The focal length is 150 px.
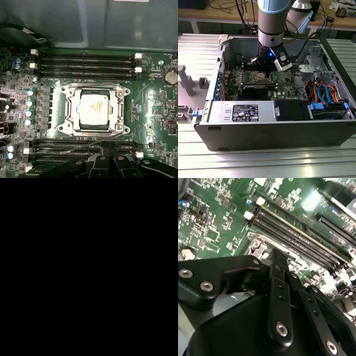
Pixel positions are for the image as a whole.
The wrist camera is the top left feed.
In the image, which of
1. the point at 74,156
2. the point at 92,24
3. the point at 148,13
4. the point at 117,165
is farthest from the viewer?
the point at 74,156

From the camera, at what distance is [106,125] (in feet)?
0.673

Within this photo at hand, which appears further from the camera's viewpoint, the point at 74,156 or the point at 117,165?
the point at 74,156

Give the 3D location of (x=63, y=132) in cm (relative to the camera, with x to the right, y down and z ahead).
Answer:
(-3.6, 6.3, 21.1)

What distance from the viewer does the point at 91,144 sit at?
0.205 meters

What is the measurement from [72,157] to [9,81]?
0.472 ft

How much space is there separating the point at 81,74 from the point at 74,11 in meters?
0.092

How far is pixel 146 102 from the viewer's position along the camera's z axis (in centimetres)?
21.1

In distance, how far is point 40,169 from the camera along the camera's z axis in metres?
0.191

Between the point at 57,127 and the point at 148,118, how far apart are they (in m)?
0.132

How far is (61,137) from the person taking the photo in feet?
0.691

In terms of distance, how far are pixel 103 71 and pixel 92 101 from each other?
4.8cm

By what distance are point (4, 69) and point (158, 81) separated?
233 millimetres

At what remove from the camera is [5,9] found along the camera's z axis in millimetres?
152

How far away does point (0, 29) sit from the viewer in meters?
0.181

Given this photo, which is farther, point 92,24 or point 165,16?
point 92,24

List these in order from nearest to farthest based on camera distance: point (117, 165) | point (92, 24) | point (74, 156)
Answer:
point (117, 165) → point (92, 24) → point (74, 156)

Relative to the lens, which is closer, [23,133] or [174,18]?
[174,18]

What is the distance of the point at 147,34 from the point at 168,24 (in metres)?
0.029

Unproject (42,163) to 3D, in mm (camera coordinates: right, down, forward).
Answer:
(-64, 102, 202)

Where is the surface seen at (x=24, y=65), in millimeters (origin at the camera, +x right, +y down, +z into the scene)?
(-97, -36, 227)

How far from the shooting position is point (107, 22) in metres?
0.156

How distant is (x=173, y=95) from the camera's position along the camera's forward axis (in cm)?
21.0
